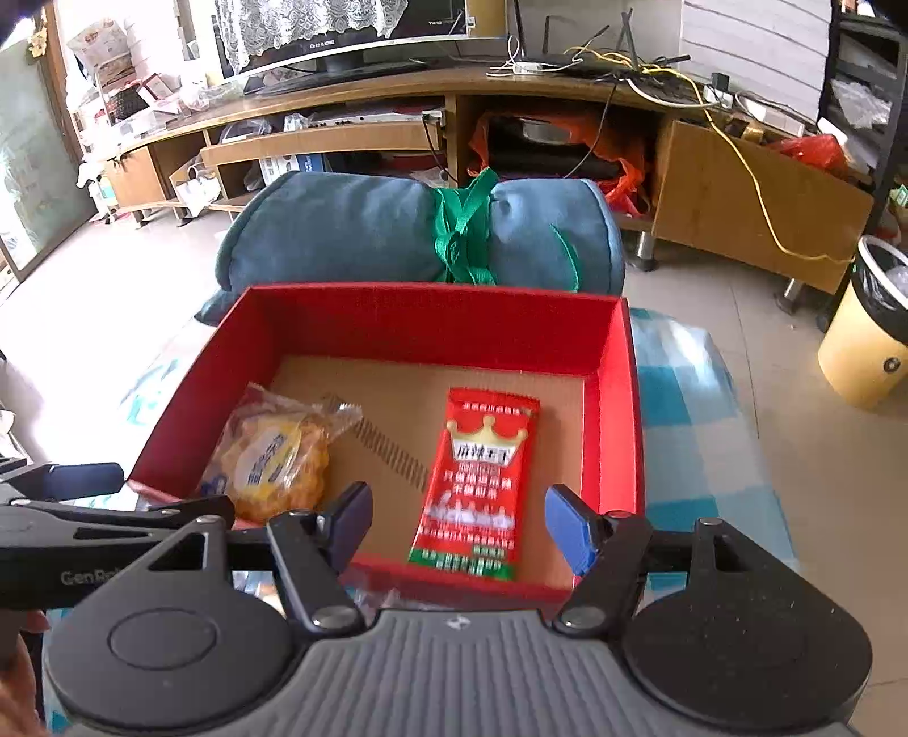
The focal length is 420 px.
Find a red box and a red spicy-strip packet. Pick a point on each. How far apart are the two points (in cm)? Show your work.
Red box: at (553, 334), depth ≈ 27.6 cm
Red spicy-strip packet: at (468, 530), depth ≈ 22.2 cm
Gap in the image plane ≈ 12.8 cm
Depth gap = 27.6 − 22.2 = 5.4 cm
Total distance = √(gap in the image plane² + depth gap²) = √(12.8² + 5.4²) = 13.9 cm
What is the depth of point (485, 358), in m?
0.30
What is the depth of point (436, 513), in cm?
23.1
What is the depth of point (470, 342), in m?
0.29
